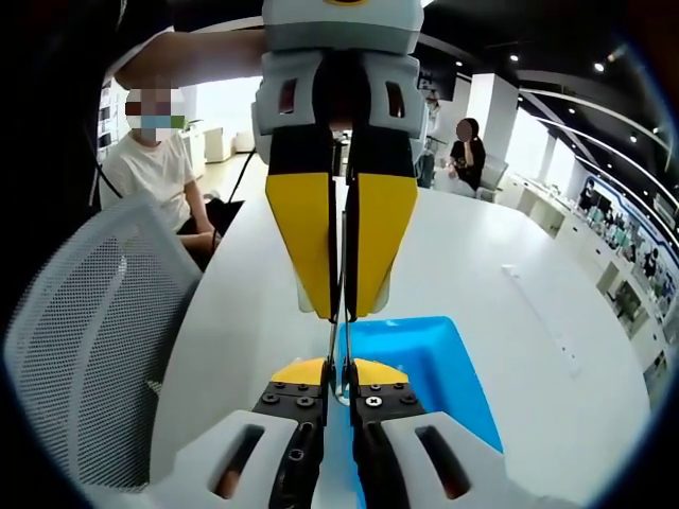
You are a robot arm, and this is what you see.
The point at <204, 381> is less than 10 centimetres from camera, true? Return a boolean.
false

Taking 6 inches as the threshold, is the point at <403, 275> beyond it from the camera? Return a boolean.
true

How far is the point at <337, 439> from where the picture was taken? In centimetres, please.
14.9 centimetres

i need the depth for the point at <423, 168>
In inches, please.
86.9 inches

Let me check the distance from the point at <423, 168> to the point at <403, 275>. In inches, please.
89.3 inches

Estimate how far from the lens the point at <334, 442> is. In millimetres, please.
146 millimetres

